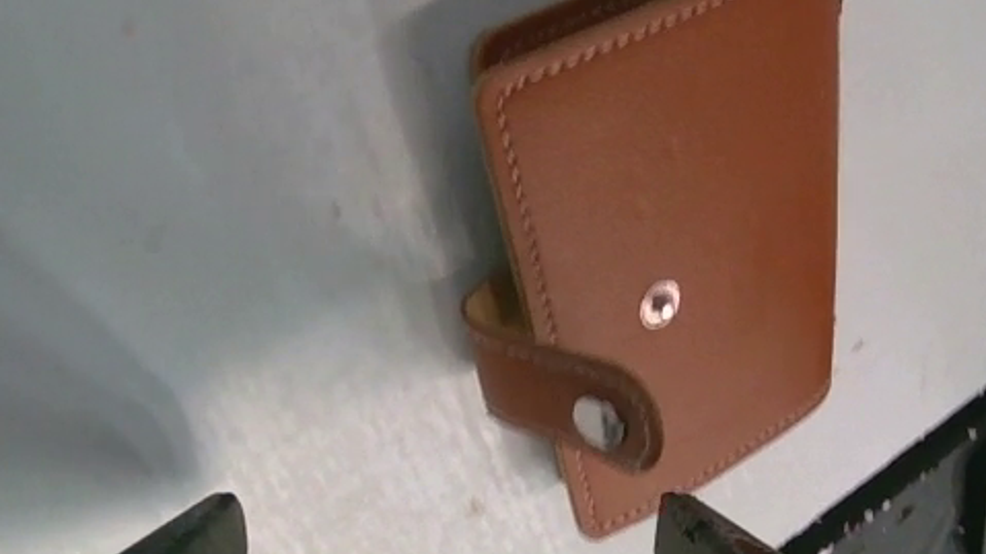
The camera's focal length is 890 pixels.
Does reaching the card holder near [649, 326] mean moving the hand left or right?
right

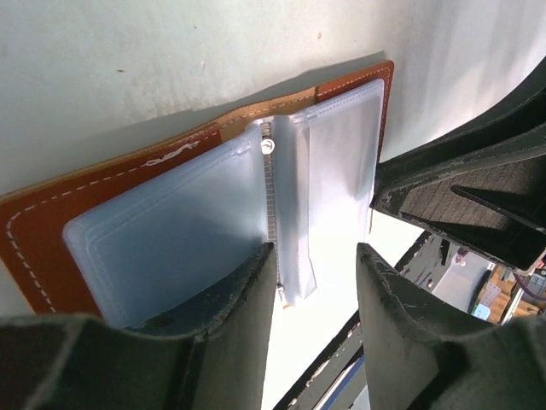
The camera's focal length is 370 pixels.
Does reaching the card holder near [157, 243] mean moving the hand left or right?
left

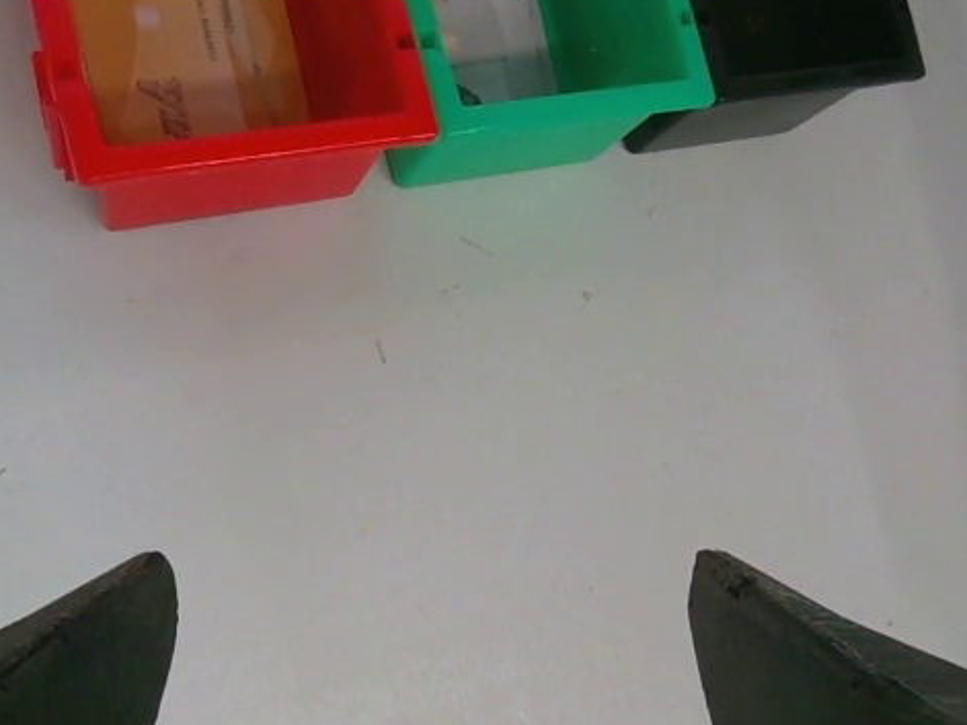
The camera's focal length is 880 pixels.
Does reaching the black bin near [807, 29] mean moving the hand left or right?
right

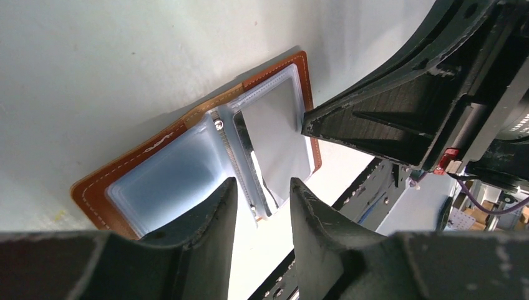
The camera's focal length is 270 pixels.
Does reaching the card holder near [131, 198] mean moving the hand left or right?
left

